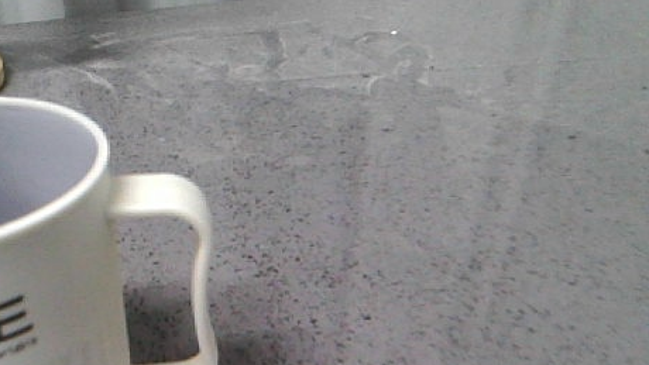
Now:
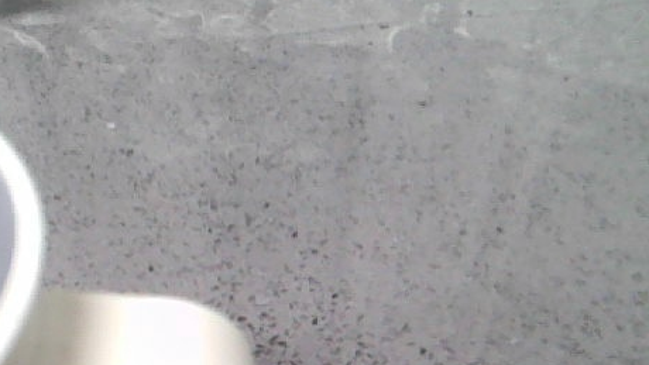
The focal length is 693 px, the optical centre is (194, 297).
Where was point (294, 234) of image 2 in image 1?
[287, 210]
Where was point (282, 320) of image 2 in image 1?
[276, 258]
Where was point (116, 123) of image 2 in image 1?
[165, 138]
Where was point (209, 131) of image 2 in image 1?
[232, 144]
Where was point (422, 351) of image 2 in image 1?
[364, 276]
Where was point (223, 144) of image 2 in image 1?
[242, 153]
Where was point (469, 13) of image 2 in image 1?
[431, 68]
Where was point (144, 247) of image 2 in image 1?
hidden
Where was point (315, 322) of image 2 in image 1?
[297, 259]
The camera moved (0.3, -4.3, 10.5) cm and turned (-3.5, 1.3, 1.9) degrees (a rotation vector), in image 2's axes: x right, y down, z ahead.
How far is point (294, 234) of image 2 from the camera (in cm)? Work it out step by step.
Match in image 1: (287, 210)
Lens distortion: small
Corrected for the turn = (287, 210) rotated by (3.5, -1.3, -1.9) degrees = (268, 164)
Disparity in y = 164 - 234 = -70 px
Pixels from centre = 164 - 297 = -133 px
Depth = (focal length * move down - pixels from centre * move ahead) / disparity = (693 * (-4.3) - (-133) * 10.5) / (-70) = (-2979.9 - (-1396.5)) / (-70) = -1583.4 / (-70) = 22.6 cm
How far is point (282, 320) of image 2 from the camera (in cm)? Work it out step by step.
Match in image 1: (276, 258)
Lens distortion: small
Corrected for the turn = (276, 258) rotated by (3.5, -1.3, -1.9) degrees = (258, 213)
Disparity in y = 213 - 320 = -107 px
Pixels from centre = 213 - 297 = -84 px
Depth = (focal length * move down - pixels from centre * move ahead) / disparity = (693 * (-4.3) - (-84) * 10.5) / (-107) = (-2979.9 - (-882)) / (-107) = -2097.9 / (-107) = 19.6 cm
